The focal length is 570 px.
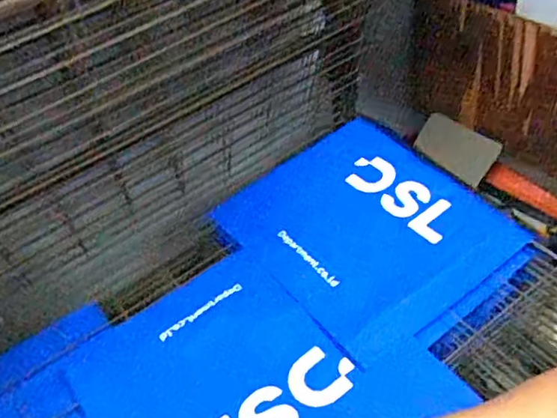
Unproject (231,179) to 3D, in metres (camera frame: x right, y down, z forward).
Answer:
(-0.093, -0.059, 1.137)

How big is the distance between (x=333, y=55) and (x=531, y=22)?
0.391 metres

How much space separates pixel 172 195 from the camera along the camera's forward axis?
3.630 feet

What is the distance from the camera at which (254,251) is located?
1010 millimetres

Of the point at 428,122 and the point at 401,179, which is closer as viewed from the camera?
the point at 401,179

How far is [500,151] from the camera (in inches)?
52.19

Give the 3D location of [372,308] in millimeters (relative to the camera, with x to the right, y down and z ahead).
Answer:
(148, 157, 908)

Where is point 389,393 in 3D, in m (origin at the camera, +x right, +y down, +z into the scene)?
(0.158, 0.262, 0.817)

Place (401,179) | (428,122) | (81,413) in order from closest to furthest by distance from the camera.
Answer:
1. (81,413)
2. (401,179)
3. (428,122)

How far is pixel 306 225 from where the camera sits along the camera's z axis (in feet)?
3.372

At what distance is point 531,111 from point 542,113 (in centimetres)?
2.3

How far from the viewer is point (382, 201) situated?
1053 millimetres

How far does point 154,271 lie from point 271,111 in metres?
0.382

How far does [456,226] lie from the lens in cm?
98.8

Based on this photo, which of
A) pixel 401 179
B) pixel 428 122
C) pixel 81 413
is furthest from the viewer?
pixel 428 122

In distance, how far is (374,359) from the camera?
85.1cm

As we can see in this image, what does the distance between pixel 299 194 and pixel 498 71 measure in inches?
19.75

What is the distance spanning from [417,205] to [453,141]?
0.388 m

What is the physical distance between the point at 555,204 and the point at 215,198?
79.0 cm

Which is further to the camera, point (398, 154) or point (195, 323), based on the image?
point (398, 154)

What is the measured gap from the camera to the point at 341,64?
3.651 ft

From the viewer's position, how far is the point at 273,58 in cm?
104.7

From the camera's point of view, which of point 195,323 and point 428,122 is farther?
point 428,122
